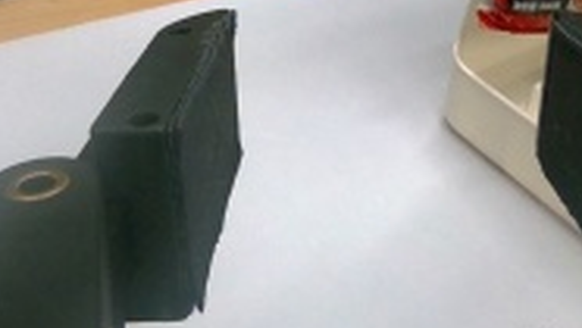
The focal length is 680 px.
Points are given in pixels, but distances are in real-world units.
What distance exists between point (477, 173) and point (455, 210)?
3.5 centimetres

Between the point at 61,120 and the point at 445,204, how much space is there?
0.21m

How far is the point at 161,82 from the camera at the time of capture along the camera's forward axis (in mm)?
87

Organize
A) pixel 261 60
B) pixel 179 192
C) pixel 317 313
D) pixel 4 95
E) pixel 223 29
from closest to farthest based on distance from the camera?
pixel 179 192 → pixel 223 29 → pixel 317 313 → pixel 4 95 → pixel 261 60

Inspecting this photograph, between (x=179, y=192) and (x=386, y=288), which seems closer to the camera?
(x=179, y=192)

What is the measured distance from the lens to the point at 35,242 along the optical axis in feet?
0.22

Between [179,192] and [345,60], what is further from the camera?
[345,60]

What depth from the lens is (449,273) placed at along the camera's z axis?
33.5cm

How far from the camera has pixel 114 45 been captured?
425mm

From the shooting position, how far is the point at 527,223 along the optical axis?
365mm

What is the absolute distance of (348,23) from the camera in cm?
48.0

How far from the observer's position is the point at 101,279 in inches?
2.49

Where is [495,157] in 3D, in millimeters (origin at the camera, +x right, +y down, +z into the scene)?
(117, -4, 380)

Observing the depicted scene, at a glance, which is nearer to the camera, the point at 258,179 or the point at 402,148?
the point at 258,179

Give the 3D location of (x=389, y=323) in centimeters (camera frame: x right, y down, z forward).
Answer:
(4.5, 7.1, 31.2)

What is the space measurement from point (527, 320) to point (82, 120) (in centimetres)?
24.9

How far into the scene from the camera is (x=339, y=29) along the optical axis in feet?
1.55

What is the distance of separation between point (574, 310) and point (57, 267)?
314 millimetres

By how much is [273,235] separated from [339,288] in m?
0.04

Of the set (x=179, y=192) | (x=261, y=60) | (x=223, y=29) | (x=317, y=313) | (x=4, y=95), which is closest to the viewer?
(x=179, y=192)

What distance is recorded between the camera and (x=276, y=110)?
15.82 inches

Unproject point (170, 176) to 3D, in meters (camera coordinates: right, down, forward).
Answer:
(-0.013, 0.001, 0.079)

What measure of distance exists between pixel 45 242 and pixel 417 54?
42.1cm
